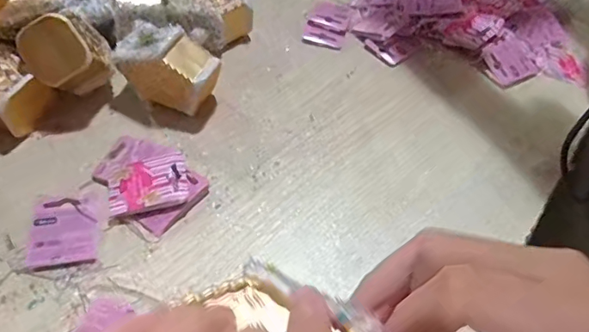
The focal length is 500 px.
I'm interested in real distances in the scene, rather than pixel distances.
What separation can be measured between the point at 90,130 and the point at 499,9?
460 millimetres

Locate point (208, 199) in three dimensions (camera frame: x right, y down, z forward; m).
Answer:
(-0.068, 0.026, 0.399)

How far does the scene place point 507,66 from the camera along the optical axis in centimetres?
52.0

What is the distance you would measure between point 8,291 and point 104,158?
117 mm

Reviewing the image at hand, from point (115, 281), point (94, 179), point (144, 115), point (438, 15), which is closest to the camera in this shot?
point (115, 281)

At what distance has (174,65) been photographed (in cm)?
41.3

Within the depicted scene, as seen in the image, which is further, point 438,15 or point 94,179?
point 438,15

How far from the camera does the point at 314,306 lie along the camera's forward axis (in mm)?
164

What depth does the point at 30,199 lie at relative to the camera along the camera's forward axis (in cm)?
38.4

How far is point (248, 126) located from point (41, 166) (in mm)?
169

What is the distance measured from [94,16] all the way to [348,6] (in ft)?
0.919

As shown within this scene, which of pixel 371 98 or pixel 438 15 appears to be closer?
pixel 371 98

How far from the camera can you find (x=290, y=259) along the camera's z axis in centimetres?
37.1

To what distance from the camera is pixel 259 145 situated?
1.438ft

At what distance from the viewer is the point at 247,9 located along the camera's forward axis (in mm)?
501

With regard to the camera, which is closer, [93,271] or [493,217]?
[93,271]

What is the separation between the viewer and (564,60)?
54.9cm

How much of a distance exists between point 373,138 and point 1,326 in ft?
1.040

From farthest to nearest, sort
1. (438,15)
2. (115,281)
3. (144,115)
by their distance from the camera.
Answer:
1. (438,15)
2. (144,115)
3. (115,281)

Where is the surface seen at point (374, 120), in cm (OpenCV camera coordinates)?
(7.6, -4.3, 47.1)

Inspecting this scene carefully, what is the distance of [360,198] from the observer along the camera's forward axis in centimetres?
41.7

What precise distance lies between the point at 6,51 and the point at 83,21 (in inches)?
2.58

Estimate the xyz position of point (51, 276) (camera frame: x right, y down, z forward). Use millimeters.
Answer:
(-164, 75, 348)
